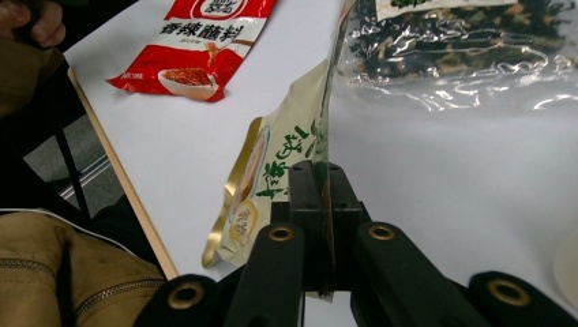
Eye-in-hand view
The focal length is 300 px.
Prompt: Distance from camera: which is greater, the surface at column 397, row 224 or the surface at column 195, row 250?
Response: surface at column 195, row 250

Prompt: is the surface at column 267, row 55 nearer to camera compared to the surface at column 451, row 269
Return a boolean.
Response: false

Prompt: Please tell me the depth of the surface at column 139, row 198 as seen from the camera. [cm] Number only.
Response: 26.2

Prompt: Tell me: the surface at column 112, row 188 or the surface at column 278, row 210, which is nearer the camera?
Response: surface at column 278, row 210

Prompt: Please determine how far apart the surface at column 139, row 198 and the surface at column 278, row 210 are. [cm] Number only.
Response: 21.4

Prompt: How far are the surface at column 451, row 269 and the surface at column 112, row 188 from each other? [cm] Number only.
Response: 132.2

